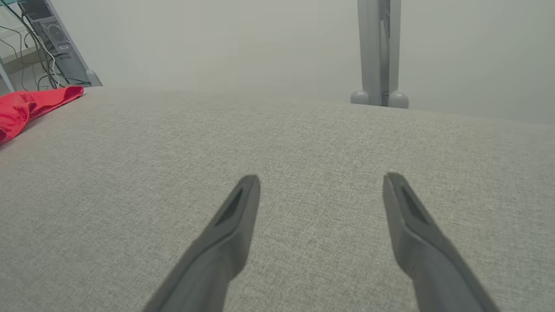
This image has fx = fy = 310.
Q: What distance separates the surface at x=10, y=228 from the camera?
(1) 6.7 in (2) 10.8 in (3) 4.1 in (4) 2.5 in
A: (2) 10.8 in
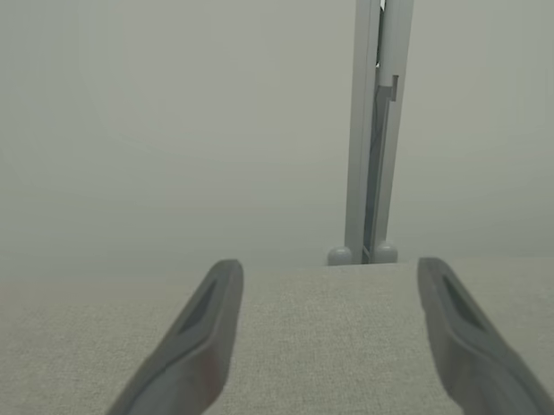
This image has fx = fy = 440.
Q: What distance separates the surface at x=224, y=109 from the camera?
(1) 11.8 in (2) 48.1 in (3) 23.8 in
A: (3) 23.8 in
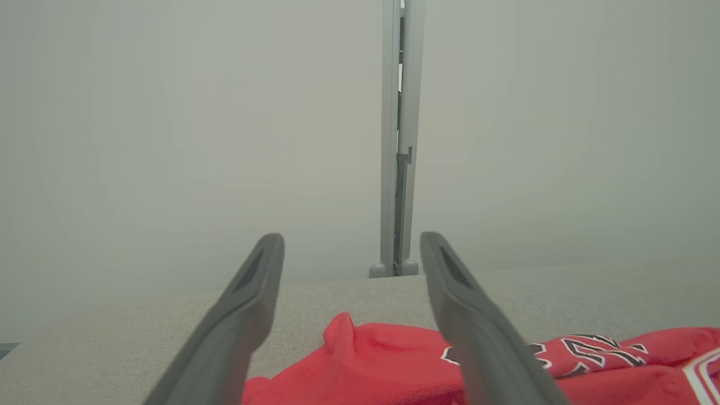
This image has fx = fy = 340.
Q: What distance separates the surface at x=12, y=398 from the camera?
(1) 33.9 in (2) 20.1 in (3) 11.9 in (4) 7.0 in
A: (3) 11.9 in
